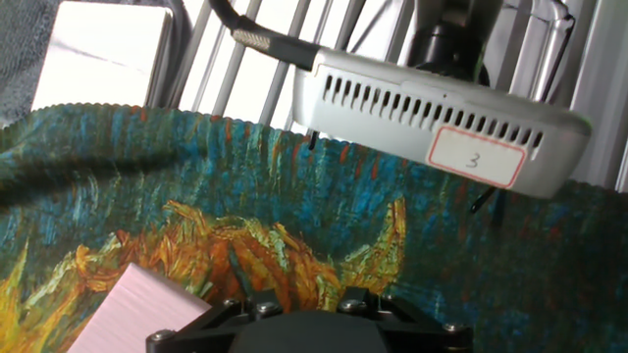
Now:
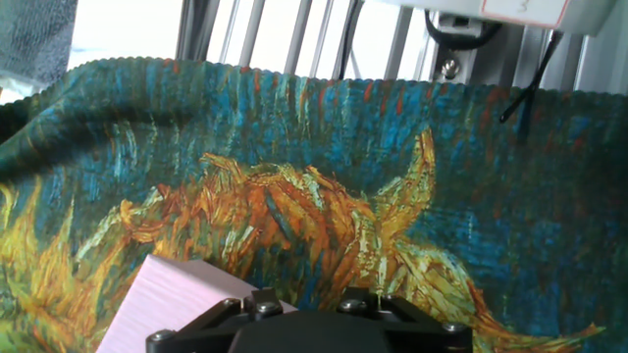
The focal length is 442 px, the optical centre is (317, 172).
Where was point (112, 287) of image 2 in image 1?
[58, 338]
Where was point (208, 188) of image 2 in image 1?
[169, 238]
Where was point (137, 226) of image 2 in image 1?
[92, 273]
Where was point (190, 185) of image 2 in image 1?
[151, 233]
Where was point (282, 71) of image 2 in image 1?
[255, 121]
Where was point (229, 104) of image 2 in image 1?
[198, 152]
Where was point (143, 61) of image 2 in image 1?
[110, 108]
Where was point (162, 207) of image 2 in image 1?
[119, 255]
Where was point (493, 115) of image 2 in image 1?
[468, 191]
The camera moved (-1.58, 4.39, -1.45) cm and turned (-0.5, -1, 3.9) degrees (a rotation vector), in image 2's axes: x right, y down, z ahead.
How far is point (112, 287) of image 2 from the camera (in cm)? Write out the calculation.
Same point in image 1: (58, 338)
Lens distortion: small
With the camera's turn undone = (58, 338) rotated by (0.5, 1, -3.9) degrees = (81, 349)
Shift in y = 349 - 287 = 62 px
Pixels from centre = 349 - 172 = 177 px
Depth = (focal length * move down - pixels from centre * move ahead) / shift = (442 * 4.39 - 177 * (-1.45)) / 62 = (1940.38 - (-256.65)) / 62 = 2197.03 / 62 = 35.4 cm
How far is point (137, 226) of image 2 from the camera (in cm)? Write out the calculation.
Same point in image 1: (92, 273)
Lens distortion: small
With the camera's turn undone = (92, 273) rotated by (0.5, 1, -3.9) degrees = (109, 283)
Shift in y = 283 - 226 = 57 px
Pixels from centre = 283 - 172 = 111 px
Depth = (focal length * move down - pixels from centre * move ahead) / shift = (442 * 4.39 - 111 * (-1.45)) / 57 = (1940.38 - (-160.95)) / 57 = 2101.33 / 57 = 36.9 cm
